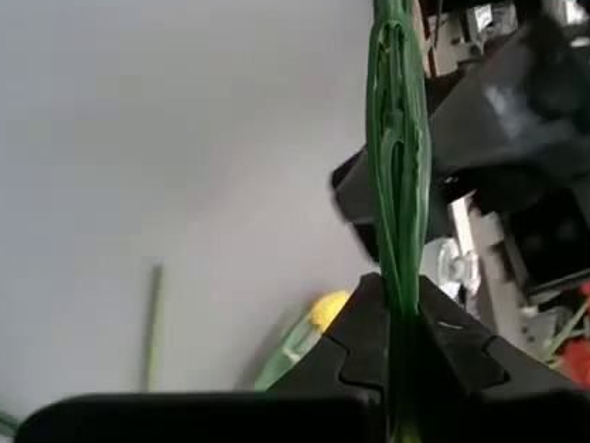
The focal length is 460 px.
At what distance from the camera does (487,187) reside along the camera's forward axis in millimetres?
210

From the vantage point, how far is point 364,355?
2.61 inches

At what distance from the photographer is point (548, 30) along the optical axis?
0.513ft

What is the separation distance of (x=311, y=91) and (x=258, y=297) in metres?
0.20

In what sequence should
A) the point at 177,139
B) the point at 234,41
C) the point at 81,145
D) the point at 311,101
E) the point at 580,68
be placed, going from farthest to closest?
the point at 311,101 > the point at 234,41 > the point at 177,139 > the point at 81,145 > the point at 580,68

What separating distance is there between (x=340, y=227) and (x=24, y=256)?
0.958 feet

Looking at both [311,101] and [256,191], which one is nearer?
[256,191]

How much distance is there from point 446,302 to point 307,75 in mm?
376

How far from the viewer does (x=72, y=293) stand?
26.3cm

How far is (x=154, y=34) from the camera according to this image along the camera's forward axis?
0.30 meters

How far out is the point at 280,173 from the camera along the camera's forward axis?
0.40m

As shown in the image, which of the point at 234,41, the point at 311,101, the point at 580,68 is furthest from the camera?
the point at 311,101

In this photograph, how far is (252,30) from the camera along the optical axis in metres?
0.37

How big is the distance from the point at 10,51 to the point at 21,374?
159 mm

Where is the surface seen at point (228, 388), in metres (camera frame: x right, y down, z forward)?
(-0.048, 0.124, 0.350)

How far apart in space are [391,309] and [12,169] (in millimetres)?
223

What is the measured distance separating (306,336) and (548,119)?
30.3cm

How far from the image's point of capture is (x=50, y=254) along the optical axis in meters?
0.25

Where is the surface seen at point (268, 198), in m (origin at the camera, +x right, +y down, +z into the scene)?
(-0.021, -0.019, 0.386)

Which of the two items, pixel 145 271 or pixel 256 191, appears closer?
pixel 145 271

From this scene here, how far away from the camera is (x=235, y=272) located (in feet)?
1.17

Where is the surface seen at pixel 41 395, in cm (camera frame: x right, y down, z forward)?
(-12.8, 8.9, 25.0)

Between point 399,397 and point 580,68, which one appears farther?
point 580,68
